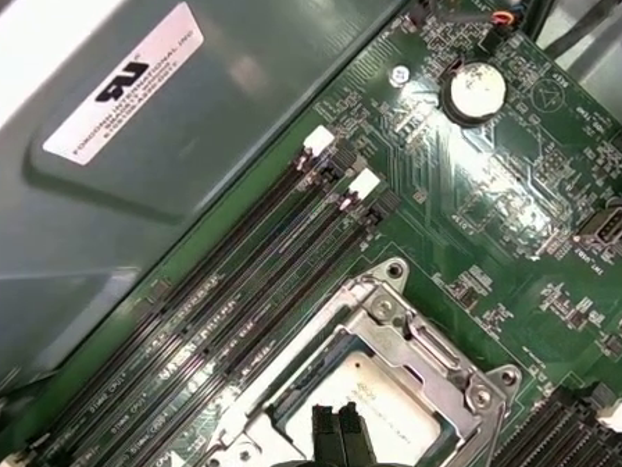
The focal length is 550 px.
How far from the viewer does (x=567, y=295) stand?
7.84 inches

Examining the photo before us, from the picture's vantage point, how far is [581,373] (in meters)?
0.198

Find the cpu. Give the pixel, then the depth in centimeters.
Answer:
(379, 389), 18.8 centimeters

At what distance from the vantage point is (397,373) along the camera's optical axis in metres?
0.190

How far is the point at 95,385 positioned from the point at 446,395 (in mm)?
124

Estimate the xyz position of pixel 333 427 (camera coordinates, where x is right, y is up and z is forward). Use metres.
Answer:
(0.006, -0.053, 0.150)

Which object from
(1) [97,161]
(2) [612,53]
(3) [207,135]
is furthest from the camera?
(2) [612,53]

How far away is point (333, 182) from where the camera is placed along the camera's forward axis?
0.192 metres

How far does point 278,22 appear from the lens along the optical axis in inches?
4.70

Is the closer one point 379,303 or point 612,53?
point 379,303

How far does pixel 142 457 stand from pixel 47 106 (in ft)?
0.517

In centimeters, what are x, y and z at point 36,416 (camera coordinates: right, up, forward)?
(-9.8, -6.5, 19.3)

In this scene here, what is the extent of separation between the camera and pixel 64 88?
0.237 feet

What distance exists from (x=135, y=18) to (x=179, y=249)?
13.0 centimetres

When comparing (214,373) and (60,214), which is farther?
(214,373)

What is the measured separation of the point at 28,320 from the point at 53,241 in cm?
4.1

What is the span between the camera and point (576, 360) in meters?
0.198

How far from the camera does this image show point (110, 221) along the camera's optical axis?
0.130 m
